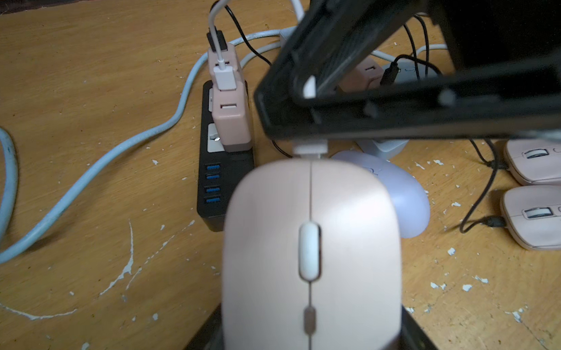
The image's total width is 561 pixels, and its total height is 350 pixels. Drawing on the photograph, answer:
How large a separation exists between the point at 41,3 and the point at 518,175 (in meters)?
0.722

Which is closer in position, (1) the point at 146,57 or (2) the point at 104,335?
(2) the point at 104,335

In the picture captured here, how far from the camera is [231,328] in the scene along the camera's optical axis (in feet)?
0.218

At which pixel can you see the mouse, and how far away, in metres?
(309,234), 0.067 metres

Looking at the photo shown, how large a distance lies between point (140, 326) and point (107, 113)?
0.220m

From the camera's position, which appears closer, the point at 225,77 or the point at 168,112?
the point at 225,77

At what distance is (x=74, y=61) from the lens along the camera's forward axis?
331 millimetres

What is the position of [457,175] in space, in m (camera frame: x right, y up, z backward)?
(0.197, 0.000, -0.234)

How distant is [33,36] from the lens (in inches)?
14.08

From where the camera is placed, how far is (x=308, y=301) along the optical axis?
63mm

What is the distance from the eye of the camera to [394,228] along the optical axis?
6.7 centimetres

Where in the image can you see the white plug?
[309, 149]

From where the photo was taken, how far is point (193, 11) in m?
0.391

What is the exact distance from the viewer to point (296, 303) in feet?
0.209

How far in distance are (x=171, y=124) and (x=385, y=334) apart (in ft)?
0.884

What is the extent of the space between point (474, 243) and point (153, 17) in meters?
0.516

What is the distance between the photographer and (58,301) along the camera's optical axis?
0.194 meters

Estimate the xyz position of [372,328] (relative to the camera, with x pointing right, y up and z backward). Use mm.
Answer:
(26, -40, -61)
